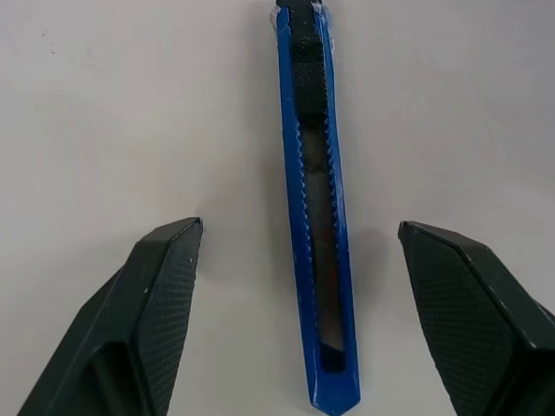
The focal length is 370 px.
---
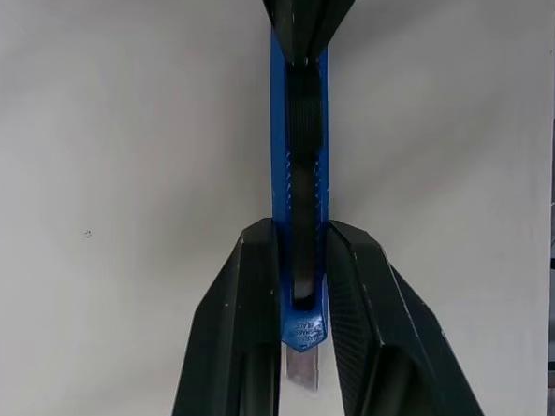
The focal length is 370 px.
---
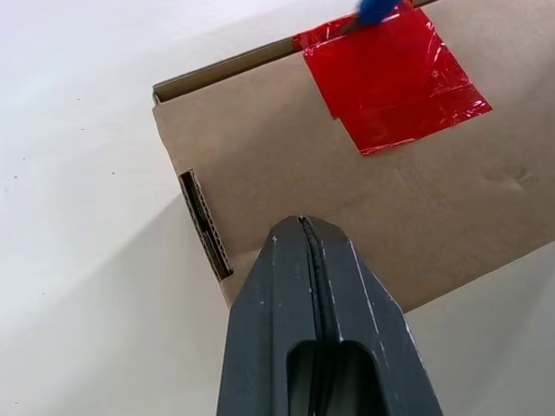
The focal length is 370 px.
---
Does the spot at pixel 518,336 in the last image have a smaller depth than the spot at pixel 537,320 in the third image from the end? nope
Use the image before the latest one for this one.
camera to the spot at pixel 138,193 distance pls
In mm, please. 97
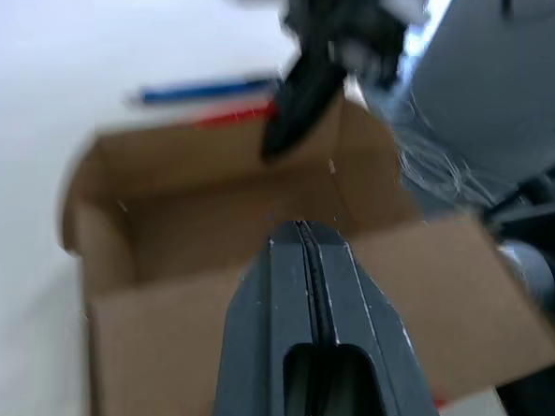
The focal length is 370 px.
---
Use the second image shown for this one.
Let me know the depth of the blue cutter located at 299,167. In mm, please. 90
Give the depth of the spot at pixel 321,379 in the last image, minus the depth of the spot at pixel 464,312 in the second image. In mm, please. -35
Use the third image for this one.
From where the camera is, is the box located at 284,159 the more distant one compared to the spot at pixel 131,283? nope
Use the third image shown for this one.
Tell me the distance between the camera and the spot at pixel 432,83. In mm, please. 115
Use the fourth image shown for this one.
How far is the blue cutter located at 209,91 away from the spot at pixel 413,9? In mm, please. 165
